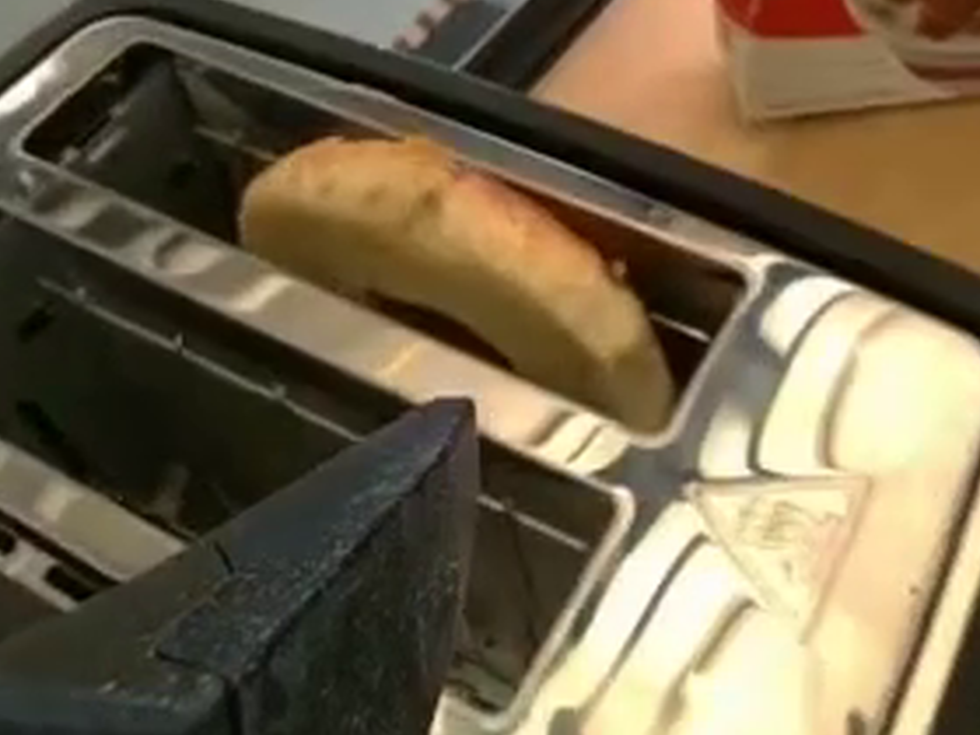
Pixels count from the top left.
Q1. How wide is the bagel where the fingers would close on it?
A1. ~25 millimeters

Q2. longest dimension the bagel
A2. ~78 millimeters

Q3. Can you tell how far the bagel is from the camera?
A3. ~192 millimeters

